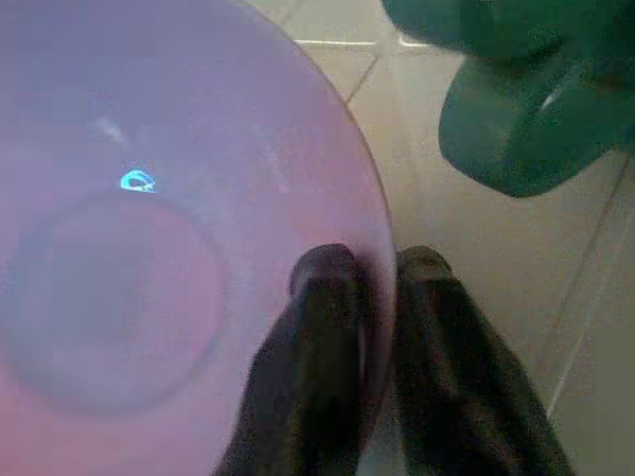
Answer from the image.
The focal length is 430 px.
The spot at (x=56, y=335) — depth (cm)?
12.4

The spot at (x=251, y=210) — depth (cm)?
11.9

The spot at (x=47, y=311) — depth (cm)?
12.6

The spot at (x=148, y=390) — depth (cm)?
11.8

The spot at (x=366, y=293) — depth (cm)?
8.2

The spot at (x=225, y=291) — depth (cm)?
12.3

